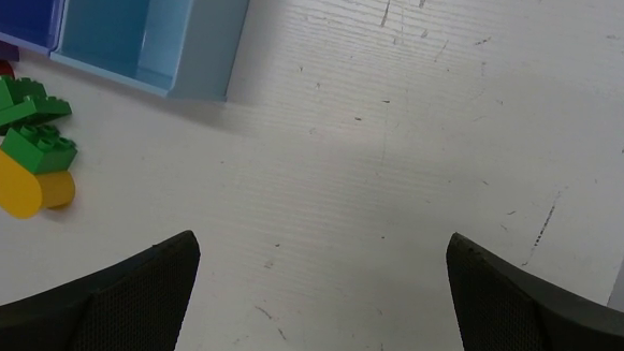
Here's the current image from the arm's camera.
to avoid bumping into the blue bin near <158, 0>, should the gripper go left or right?
right
To get to the blue bin near <158, 0> in this view, which way must the green block near <39, 148> slide, left or right?
right
Please state whether the blue bin near <158, 0> is down or up from the green block near <39, 148> in the image frame.
up
Would the fingertips undershoot the blue bin near <158, 0> if the gripper advanced 9.6 cm? (yes/no)
Yes.
Would the fingertips stop short of being level with the green block near <39, 148> if the gripper moved 7 cm the way it points? (yes/no)
Yes.
